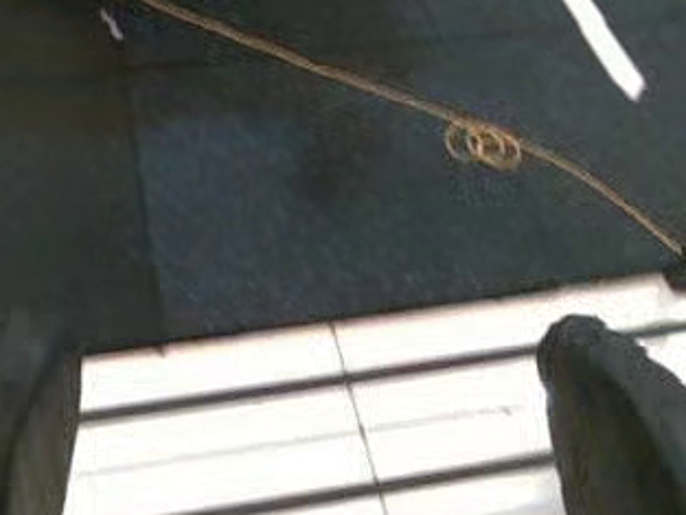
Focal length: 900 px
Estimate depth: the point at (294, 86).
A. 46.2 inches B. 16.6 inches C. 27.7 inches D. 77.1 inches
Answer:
A.
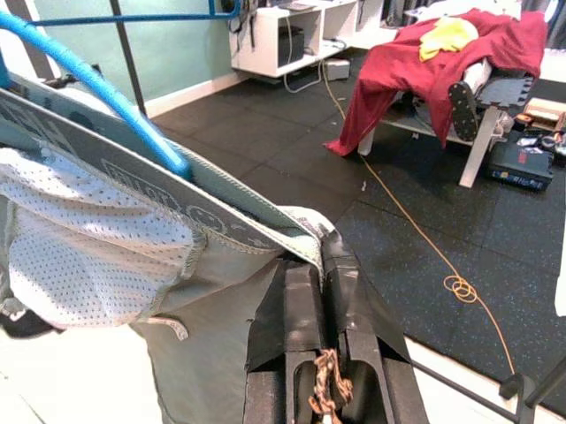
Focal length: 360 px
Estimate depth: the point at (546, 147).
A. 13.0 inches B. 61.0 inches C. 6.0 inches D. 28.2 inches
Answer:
B.
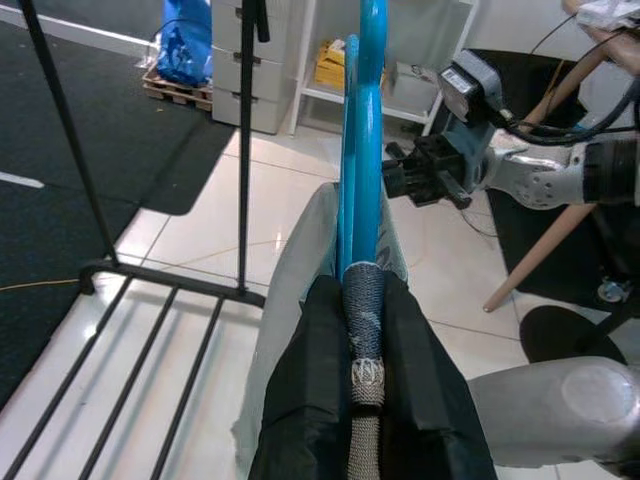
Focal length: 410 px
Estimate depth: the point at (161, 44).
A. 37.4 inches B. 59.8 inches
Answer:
B.
